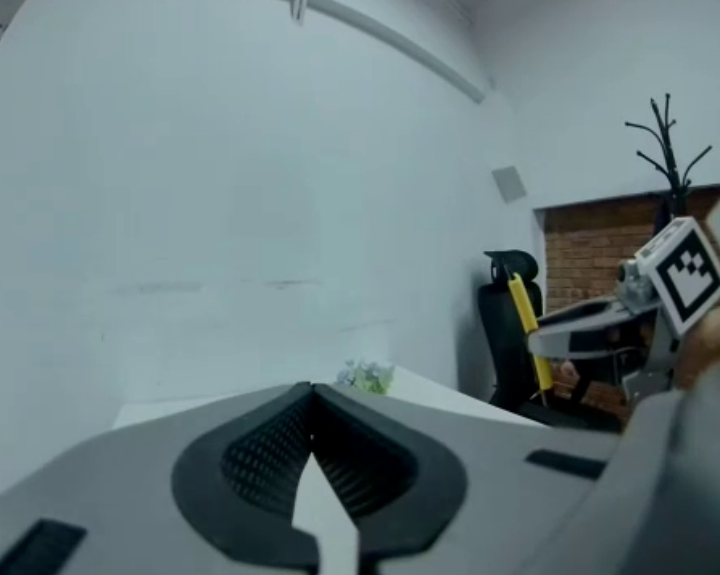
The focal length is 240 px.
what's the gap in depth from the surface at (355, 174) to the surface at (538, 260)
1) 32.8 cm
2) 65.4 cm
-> 2)
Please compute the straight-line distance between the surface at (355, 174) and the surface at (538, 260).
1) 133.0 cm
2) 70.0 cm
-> 1)
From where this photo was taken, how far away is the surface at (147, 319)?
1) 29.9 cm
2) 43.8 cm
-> 2)
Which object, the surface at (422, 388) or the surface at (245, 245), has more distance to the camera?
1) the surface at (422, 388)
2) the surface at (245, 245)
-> 1)
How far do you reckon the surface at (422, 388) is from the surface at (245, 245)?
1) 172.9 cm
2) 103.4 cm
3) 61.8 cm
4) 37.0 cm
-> 3)
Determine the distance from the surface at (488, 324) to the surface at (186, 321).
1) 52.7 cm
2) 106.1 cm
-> 2)
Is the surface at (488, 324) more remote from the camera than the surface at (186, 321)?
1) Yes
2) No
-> 1)
